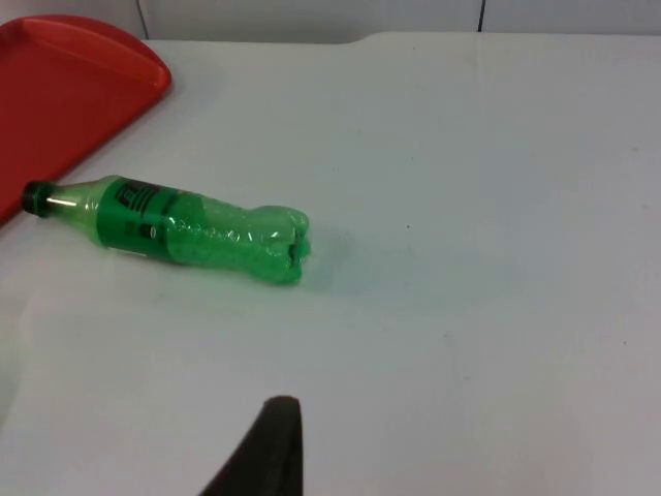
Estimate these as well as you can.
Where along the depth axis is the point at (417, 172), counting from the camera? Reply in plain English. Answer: The distance from the camera to the point at (417, 172) is 57.2 cm.
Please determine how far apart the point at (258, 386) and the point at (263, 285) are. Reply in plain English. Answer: The straight-line distance between the point at (258, 386) and the point at (263, 285) is 9.0 cm.
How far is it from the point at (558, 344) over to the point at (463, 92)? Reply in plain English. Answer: The estimated distance from the point at (463, 92) to the point at (558, 344) is 30.9 cm.
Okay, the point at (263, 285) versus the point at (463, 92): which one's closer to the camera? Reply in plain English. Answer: Looking at the point at (263, 285) and the point at (463, 92), what sits nearer the lens is the point at (263, 285).
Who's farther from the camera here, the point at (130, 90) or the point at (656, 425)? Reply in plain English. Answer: Between the point at (130, 90) and the point at (656, 425), the more distant from the lens is the point at (130, 90).
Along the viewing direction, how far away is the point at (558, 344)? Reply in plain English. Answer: In camera coordinates, the point at (558, 344) has a depth of 44.7 cm.
